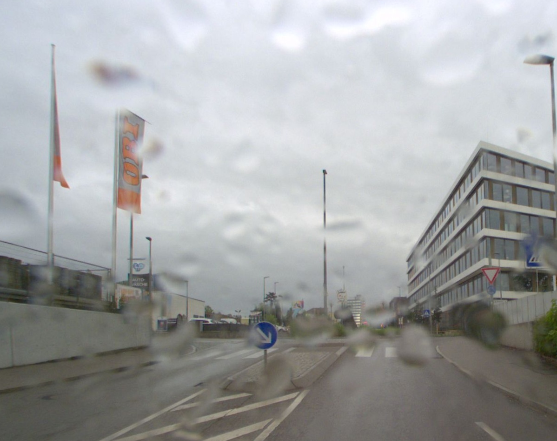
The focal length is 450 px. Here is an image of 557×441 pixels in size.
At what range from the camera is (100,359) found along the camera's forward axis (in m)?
16.6

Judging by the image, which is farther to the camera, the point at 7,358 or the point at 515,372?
the point at 7,358

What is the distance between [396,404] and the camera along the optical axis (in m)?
6.95

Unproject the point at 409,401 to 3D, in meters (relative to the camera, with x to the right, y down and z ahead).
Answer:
(2.25, 3.05, 7.19)

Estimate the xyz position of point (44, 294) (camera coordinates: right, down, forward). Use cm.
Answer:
(-726, 251, 1649)

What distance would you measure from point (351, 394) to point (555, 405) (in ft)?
14.0

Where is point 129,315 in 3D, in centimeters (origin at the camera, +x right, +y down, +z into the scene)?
(-586, 398, 2009)

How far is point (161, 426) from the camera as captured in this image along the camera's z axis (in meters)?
6.19

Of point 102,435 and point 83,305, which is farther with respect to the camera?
point 83,305

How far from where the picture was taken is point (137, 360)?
15.1m

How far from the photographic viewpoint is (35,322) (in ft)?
48.8

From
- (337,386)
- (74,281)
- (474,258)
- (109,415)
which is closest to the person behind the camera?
(109,415)

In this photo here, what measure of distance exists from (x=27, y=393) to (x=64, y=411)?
2532mm

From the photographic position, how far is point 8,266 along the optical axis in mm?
15301

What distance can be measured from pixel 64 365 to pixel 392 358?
959 centimetres

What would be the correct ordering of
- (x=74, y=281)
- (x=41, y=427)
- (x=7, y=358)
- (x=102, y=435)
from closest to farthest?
(x=102, y=435) → (x=41, y=427) → (x=7, y=358) → (x=74, y=281)

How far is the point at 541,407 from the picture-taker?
6.04 metres

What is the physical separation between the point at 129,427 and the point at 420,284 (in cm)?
4755

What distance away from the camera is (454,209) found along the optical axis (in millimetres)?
11443

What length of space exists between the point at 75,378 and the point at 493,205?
1106 centimetres

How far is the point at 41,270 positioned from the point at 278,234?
1075 cm

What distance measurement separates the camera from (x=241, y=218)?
33.2ft

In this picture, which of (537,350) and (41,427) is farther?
(537,350)
